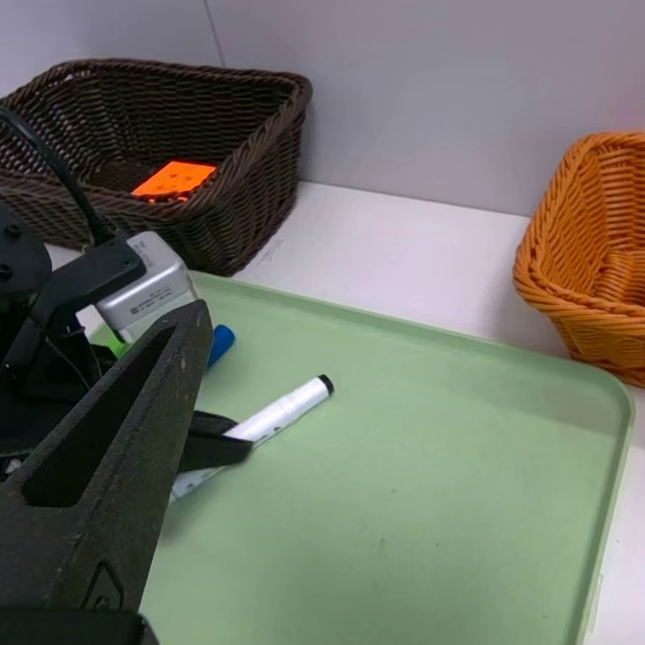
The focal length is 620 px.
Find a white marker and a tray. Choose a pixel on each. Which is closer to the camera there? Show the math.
White marker: pixel (291, 407), depth ≈ 39.3 cm
Tray: pixel (388, 552), depth ≈ 33.4 cm
Comparison: 33.4 < 39.3
Closer: tray
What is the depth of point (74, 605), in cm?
7.2
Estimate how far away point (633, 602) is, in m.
0.308
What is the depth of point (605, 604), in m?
0.308
